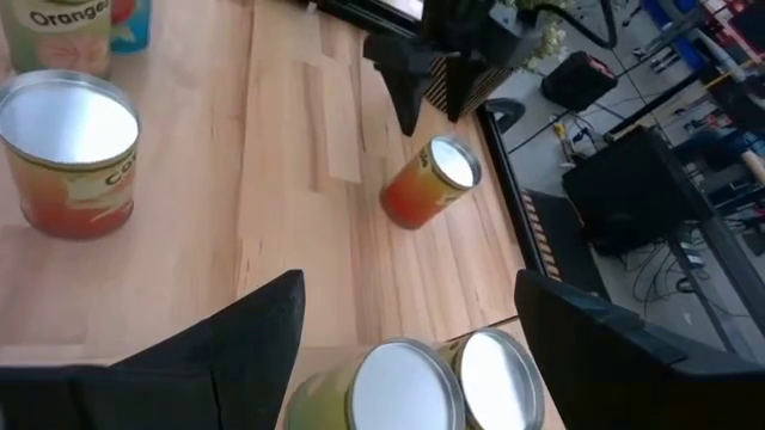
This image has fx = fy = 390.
> Give the two-axis move, ignoring depth, that centers the gripper on the silver lid seen at x=67, y=114. Roughly is fine.
left by 19 cm; up by 3 cm
> Looking at the gripper, is the green-labelled can seen at x=56, y=30 off to its left or its right?
left
> Please find the distance between the orange can seen at x=439, y=174 and the gripper's fingertips. Roughly is fine.
28 cm
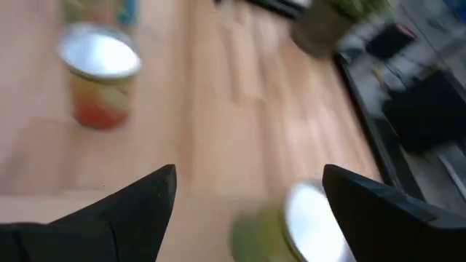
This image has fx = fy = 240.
> Give the two-axis move, ignoring depth, that centers the gripper on the silver lid seen at x=96, y=49. Roughly is fine.
left by 14 cm; up by 5 cm
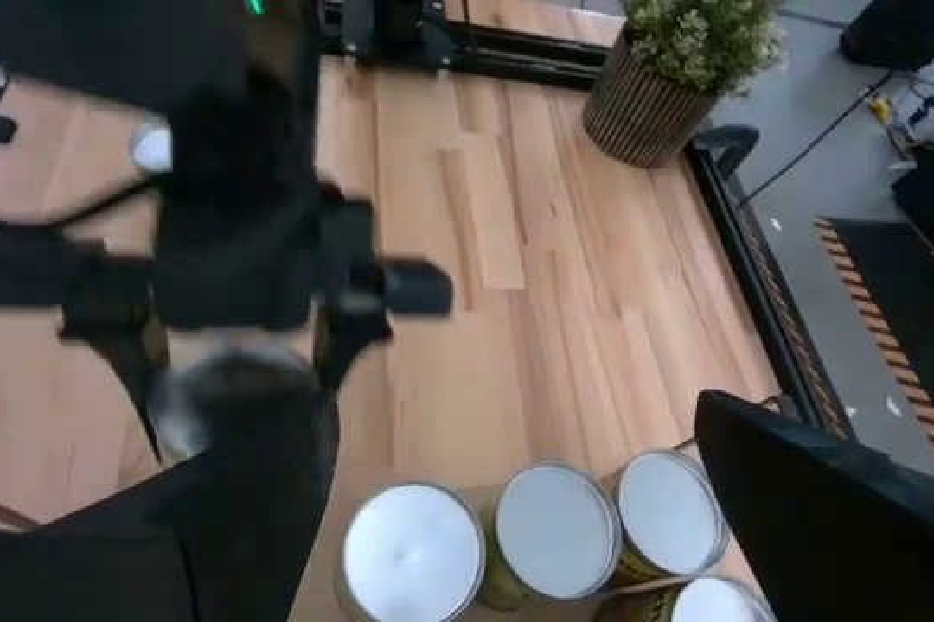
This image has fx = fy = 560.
> Give the two-axis move, ignoring depth, that centers the gripper on the silver lid seen at x=671, y=515. Roughly is fine.
right by 10 cm; down by 16 cm
